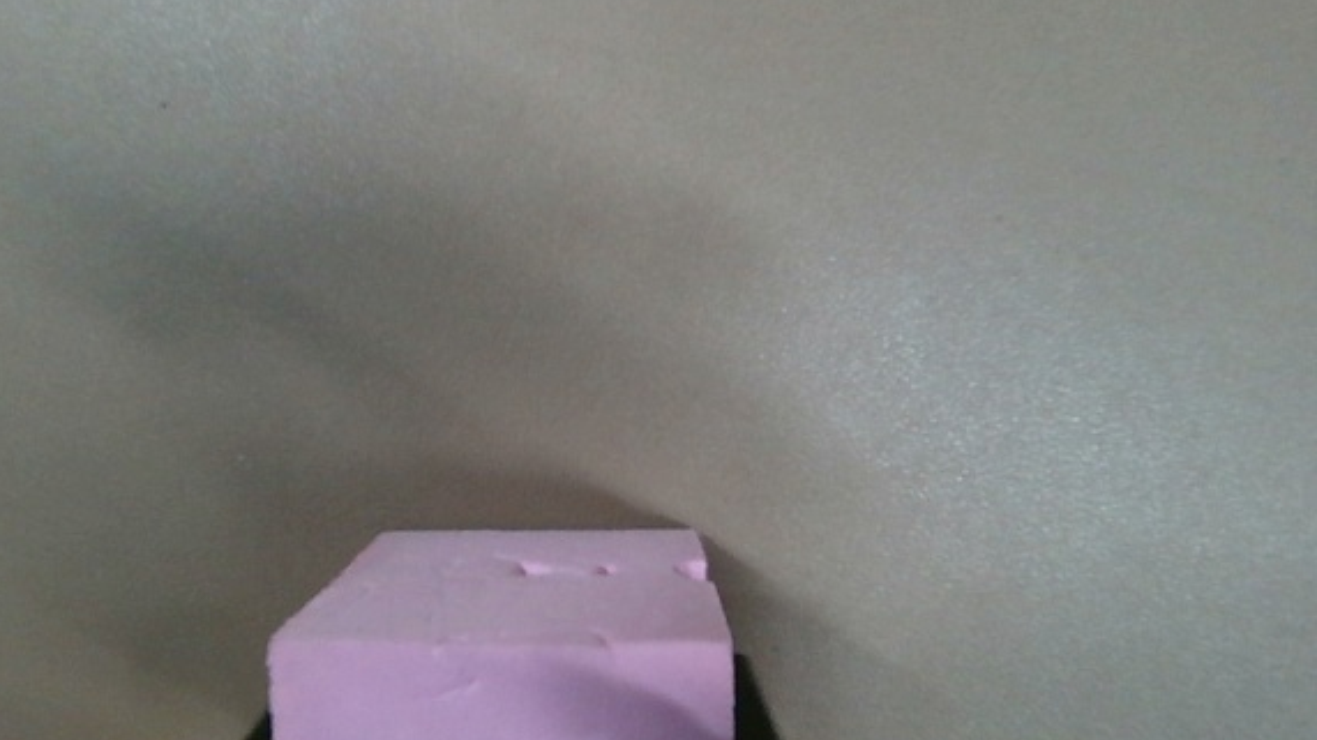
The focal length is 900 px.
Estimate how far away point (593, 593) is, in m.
0.14
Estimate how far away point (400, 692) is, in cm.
11.9
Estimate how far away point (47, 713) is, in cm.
18.6
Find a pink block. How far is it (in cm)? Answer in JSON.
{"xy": [503, 704], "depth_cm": 11.8}
